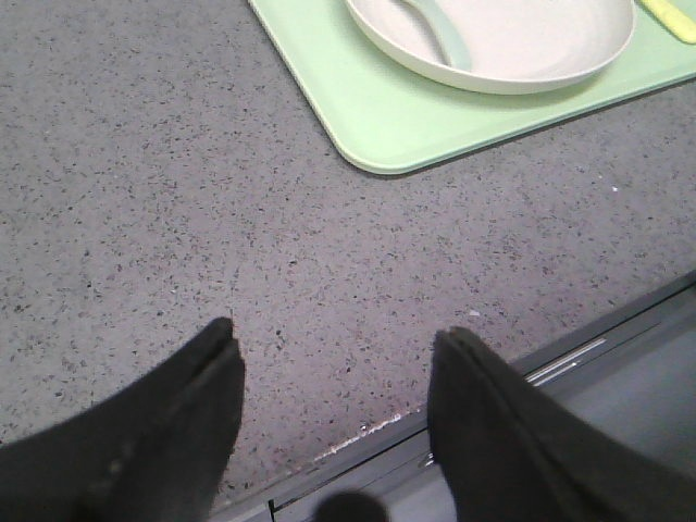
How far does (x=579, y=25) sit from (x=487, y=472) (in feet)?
1.392

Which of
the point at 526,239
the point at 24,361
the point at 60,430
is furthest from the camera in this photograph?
the point at 526,239

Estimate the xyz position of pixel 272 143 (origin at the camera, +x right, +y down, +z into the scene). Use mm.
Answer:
(-48, -59, 338)

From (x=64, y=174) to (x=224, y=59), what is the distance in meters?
0.134

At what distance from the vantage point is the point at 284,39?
38.8 centimetres

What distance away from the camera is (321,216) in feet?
1.017

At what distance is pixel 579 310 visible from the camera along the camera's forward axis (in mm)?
291

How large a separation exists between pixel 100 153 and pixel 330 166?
137 millimetres

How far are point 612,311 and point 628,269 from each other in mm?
32

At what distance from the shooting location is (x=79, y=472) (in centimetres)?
6.4

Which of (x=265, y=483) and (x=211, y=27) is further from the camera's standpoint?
(x=211, y=27)

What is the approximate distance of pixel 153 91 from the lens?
0.353 meters

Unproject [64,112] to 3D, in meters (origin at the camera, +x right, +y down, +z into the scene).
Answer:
(-0.178, -0.078, 0.336)

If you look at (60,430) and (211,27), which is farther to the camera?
(211,27)

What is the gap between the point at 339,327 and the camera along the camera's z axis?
274mm

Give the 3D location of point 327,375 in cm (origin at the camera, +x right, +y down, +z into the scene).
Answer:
(-1.0, 6.8, 26.0)

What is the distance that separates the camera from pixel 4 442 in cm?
23.1

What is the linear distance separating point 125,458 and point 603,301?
0.282 m

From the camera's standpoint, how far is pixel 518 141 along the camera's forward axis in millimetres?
356

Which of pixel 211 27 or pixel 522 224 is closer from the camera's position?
pixel 522 224

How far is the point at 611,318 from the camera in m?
0.290

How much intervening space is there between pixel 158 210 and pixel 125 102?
0.090 metres

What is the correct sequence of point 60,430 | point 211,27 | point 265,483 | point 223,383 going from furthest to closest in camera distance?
1. point 211,27
2. point 265,483
3. point 223,383
4. point 60,430
